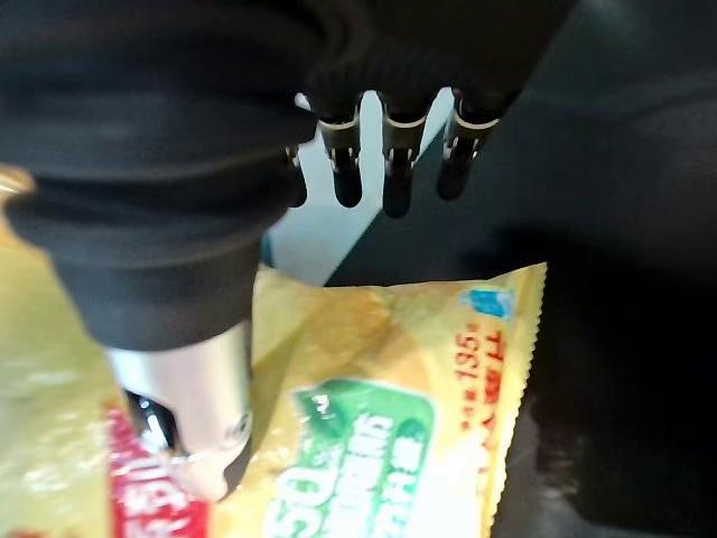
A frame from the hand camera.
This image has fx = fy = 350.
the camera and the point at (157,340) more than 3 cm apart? yes
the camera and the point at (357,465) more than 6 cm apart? yes
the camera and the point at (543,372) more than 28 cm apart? no
